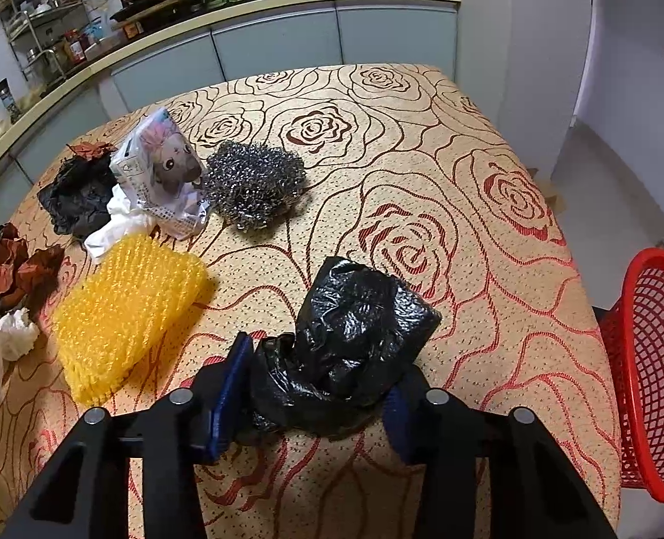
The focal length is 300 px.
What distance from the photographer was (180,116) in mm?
304

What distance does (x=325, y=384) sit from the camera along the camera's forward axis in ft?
0.300

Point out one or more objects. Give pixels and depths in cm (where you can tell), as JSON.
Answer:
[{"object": "crumpled black plastic bag", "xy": [357, 322], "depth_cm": 9.0}, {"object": "red mesh basket", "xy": [656, 361]}]

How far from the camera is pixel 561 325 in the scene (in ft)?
0.392

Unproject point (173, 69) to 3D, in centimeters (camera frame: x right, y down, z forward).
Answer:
(-46.7, -60.9, 67.4)

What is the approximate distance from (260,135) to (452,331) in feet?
0.713

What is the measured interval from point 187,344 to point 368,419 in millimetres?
93

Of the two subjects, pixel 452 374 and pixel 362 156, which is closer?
pixel 452 374

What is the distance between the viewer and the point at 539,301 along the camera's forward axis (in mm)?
129

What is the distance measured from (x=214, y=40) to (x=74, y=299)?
0.873 metres

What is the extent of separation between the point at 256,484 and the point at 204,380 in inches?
2.11

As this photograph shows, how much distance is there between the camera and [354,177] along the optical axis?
0.193 m

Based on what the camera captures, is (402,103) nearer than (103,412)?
No

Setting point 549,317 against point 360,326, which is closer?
point 360,326

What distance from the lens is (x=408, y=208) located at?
0.566 ft

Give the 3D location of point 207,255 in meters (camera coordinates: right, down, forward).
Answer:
(-0.072, -0.008, 0.165)

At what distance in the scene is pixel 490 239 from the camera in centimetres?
15.3

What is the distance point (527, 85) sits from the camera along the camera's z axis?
1.859ft
